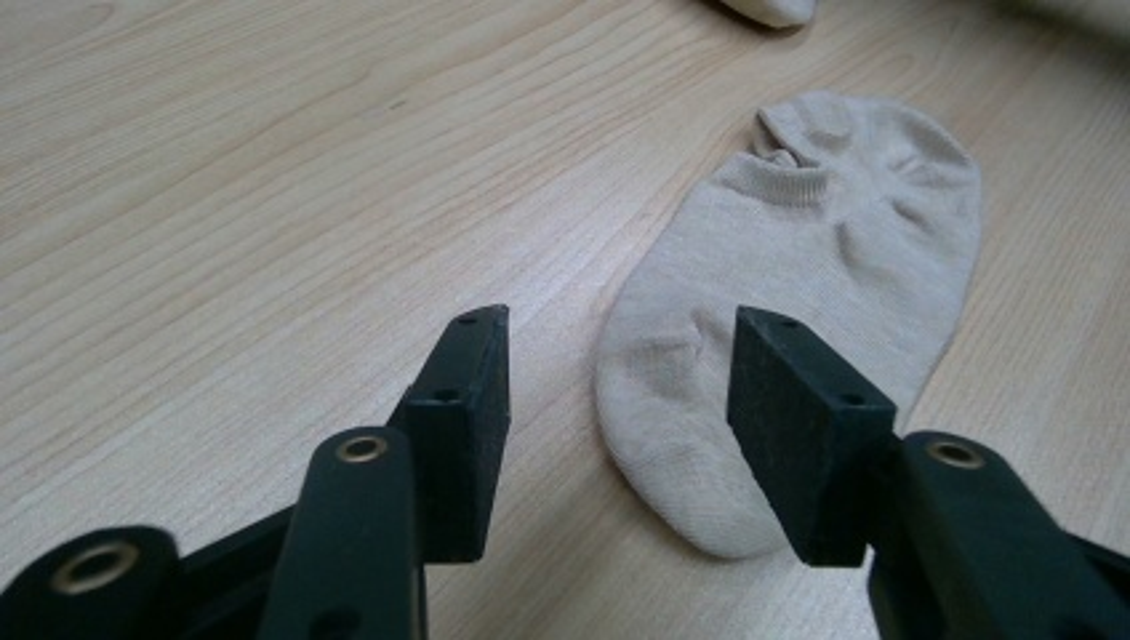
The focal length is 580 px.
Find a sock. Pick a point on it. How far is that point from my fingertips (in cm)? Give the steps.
Where the fingertips would meet: at (614, 358), depth ≈ 11.4 cm
Sock: at (824, 233), depth ≈ 18.2 cm
Ahead = object depth − fingertip depth = 18.2 − 11.4 = 6.8 cm
Right of the fingertips ≈ 7.2 cm
Down from the fingertips ≈ -3.5 cm
Distance = √(ahead² + right² + down²) = √(6.8² + 7.2² + (-3.5)²) = 10.5 cm
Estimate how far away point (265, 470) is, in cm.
13.3
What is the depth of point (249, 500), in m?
0.129
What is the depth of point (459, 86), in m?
0.214
